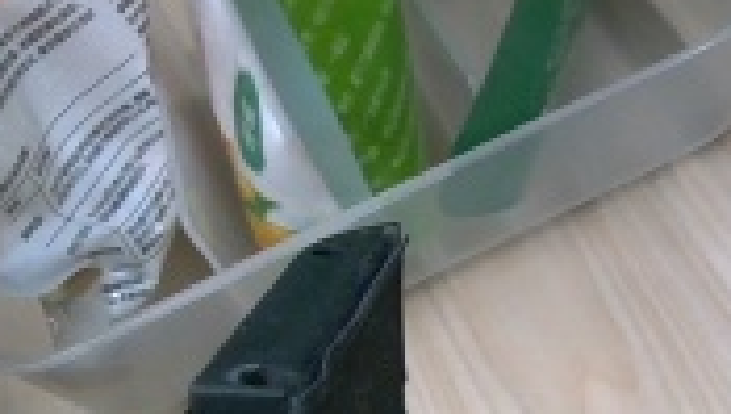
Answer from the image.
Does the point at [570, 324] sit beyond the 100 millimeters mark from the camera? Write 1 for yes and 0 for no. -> 1
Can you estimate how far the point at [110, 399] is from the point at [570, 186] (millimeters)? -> around 137 millimeters
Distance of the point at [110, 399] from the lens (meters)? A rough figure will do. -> around 0.26 meters
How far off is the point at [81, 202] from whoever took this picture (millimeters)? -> around 252 millimeters
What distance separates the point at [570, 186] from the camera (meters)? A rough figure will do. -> around 0.25 meters
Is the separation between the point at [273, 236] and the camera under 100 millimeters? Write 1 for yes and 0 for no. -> 0
